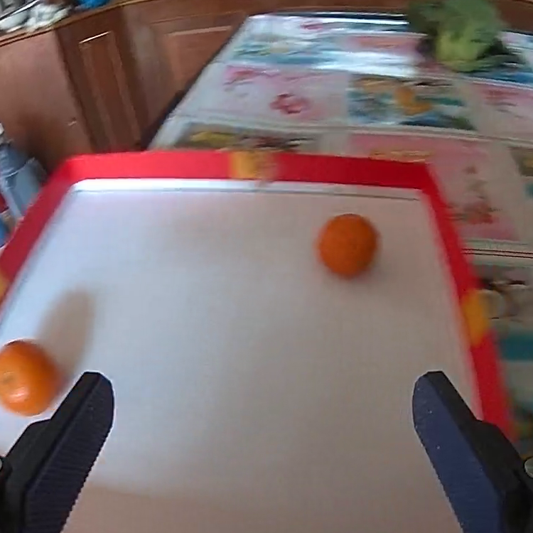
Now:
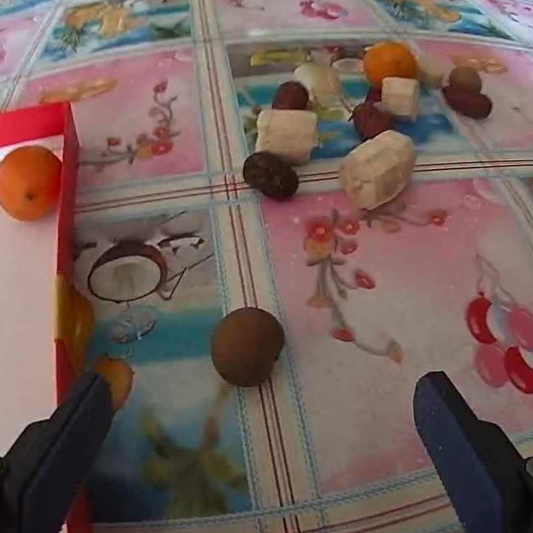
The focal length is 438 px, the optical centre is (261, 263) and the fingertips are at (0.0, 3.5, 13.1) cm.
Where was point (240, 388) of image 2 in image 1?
out of view
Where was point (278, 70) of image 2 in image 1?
out of view
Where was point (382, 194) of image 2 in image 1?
out of view
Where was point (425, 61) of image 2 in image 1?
out of view
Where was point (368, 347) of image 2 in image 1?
out of view
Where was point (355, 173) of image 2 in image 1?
out of view
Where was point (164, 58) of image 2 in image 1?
[463, 146]
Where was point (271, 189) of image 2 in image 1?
out of view
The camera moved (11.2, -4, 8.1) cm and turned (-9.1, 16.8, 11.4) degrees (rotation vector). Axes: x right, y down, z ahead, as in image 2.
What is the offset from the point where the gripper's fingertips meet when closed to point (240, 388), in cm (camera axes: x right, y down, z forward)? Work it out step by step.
Match in image 1: out of view, so can't triangulate
Depth ≈ 14.7 cm
Right of the camera = (x - centre x) × depth / focal length = (240 - 261) × 14.7 / 438 = -0.7 cm
Down from the camera = (y - centre y) × depth / focal length = (388 - 263) × 14.7 / 438 = 4.2 cm
From the fingertips = (right, down, depth) - fingertips = (-0.7, 4.2, 14.7) - (0.0, 3.5, 13.1) = (-0.7, 0.7, 1.6) cm
Between the fingers? maybe
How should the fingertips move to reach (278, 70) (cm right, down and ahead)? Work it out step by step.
Match in image 1: out of view, so can't triangulate
Depth ≈ 26.2 cm
Right of the camera ≈ 1.1 cm
Down from the camera ≈ -12.3 cm
From the fingertips = (right, down, depth) - fingertips = (1.1, -12.3, 26.2) - (0.0, 3.5, 13.1) = (1.1, -15.8, 13.1) cm
Between the fingers? no
